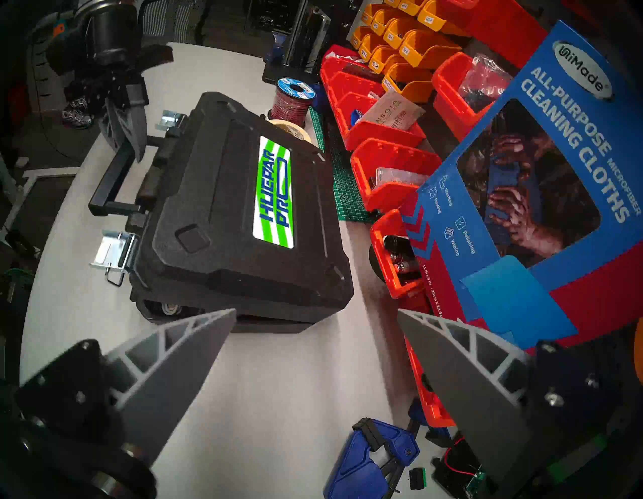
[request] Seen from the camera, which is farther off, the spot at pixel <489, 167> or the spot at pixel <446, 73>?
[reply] the spot at pixel <446, 73>
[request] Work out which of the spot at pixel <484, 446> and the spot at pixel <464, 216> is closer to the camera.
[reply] the spot at pixel <484, 446>
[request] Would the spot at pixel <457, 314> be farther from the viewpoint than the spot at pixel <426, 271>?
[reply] no
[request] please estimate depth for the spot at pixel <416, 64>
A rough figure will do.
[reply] 16 inches
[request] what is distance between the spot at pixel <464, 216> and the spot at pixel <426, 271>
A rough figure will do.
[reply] 3 inches
